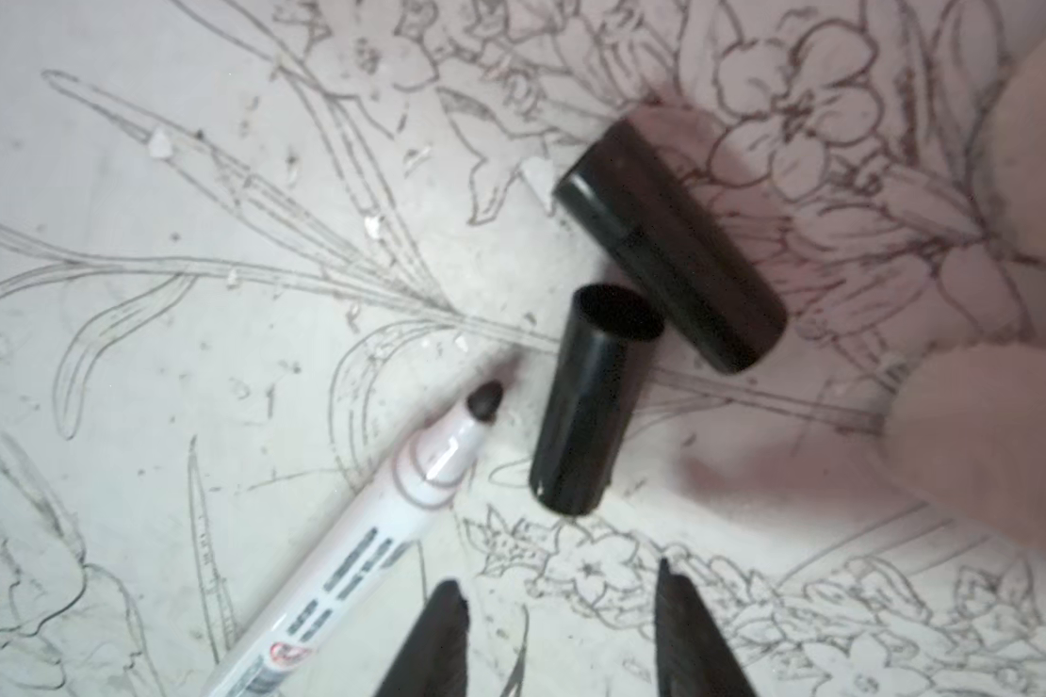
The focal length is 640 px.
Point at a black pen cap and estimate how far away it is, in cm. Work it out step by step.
Location: (621, 192)
Edge pixels: (585, 152), (768, 350)
Apparent size = sqrt((768 - 585)^2 + (350 - 152)^2) = 270 px
Actual size: about 3.4 cm
Distance = focal length * actual size / apparent size = 640 * 3.4 / 270 = 8.1 cm
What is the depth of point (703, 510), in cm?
10.9
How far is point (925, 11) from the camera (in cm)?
7.5
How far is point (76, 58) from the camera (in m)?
0.109
